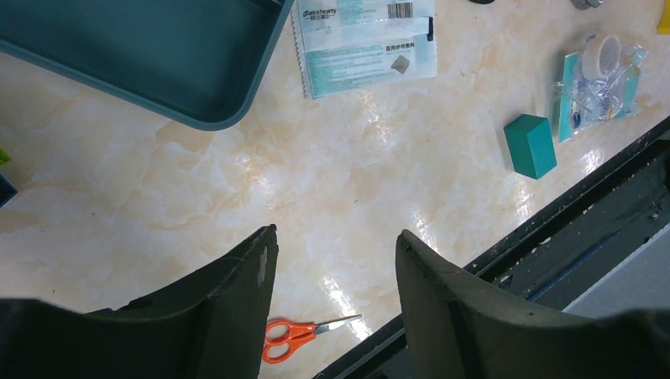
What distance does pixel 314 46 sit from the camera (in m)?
0.232

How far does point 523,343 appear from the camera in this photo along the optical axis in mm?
47

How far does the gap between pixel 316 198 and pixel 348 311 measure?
0.115 meters

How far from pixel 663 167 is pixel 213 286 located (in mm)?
544

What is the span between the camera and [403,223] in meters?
0.310

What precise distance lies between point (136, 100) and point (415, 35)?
18.5 cm

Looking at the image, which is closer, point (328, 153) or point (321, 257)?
point (328, 153)

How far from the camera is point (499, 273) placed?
1.251 ft

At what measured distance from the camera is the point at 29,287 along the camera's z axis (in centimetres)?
21.4

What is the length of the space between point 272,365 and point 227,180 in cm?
17.0

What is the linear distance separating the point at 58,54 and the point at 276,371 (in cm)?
27.4

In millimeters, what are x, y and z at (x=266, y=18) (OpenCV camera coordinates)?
(-40, -100, 211)

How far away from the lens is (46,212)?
8.08 inches

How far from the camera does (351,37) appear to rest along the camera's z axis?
0.238 metres

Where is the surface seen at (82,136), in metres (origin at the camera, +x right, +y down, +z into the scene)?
(-0.141, -0.030, 0.200)

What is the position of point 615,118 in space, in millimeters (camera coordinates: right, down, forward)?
(273, -69, 352)

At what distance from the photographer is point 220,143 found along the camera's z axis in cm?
23.0

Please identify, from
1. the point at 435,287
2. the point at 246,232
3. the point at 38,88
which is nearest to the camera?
the point at 435,287

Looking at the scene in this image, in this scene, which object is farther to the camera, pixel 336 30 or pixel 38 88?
pixel 336 30

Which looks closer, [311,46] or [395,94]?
[311,46]

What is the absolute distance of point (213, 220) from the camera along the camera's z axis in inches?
9.65

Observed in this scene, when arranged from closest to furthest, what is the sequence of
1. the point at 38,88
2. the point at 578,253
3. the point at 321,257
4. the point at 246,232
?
the point at 38,88, the point at 246,232, the point at 321,257, the point at 578,253

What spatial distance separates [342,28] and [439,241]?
0.202 metres
